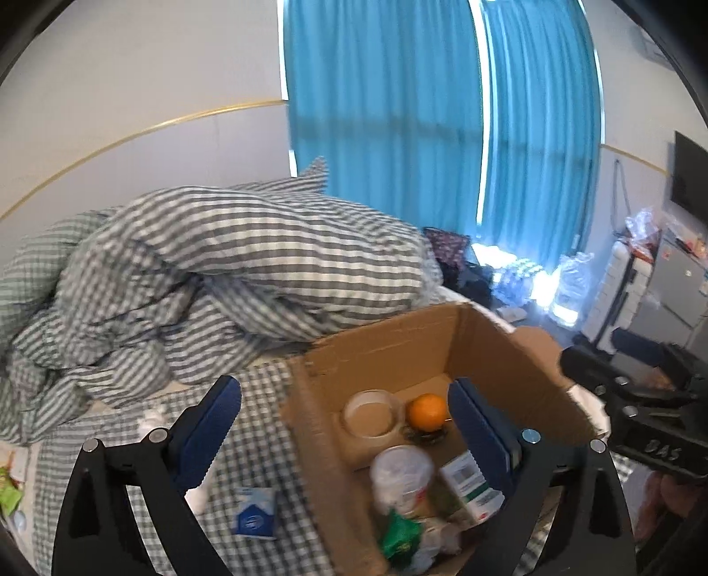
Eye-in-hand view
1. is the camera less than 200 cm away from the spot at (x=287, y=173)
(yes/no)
yes
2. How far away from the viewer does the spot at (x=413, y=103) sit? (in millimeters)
1320 mm
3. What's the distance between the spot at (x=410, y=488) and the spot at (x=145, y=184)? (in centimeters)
136.3 cm
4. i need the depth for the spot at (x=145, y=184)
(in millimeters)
896 mm
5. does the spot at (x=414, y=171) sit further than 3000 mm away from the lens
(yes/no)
no
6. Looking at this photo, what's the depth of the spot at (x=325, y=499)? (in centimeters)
20.1 cm
